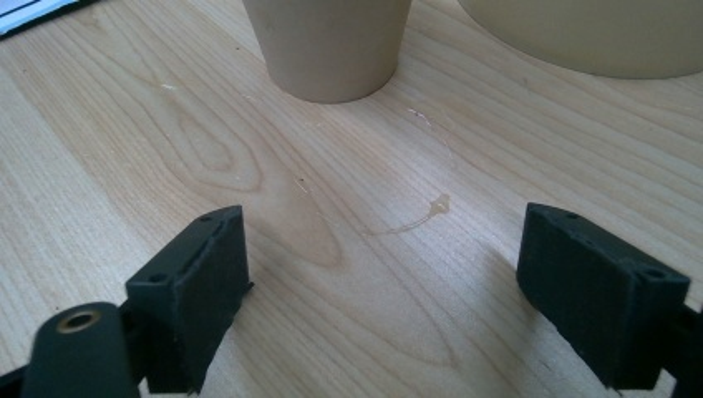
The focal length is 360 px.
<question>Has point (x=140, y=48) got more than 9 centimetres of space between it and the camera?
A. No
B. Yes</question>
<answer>B.</answer>
